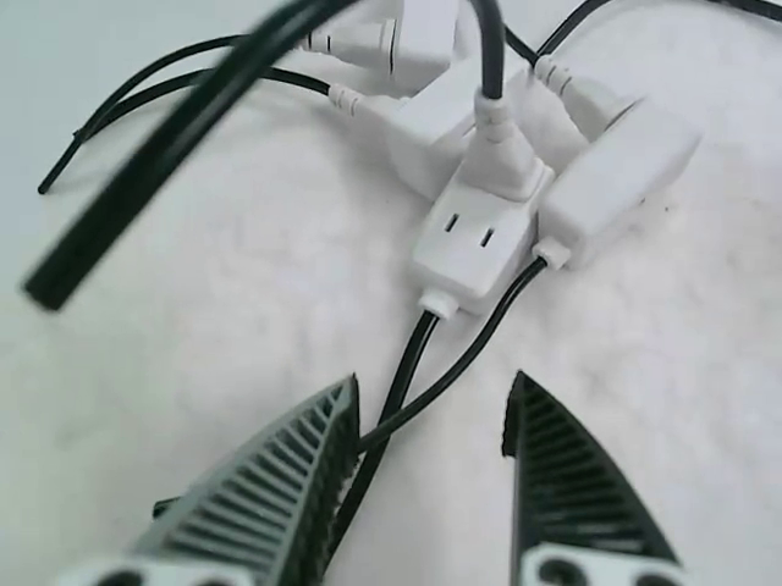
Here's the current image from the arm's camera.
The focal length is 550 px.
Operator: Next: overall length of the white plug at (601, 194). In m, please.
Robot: Roughly 0.049 meters.
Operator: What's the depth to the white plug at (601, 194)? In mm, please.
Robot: 141 millimeters or so.
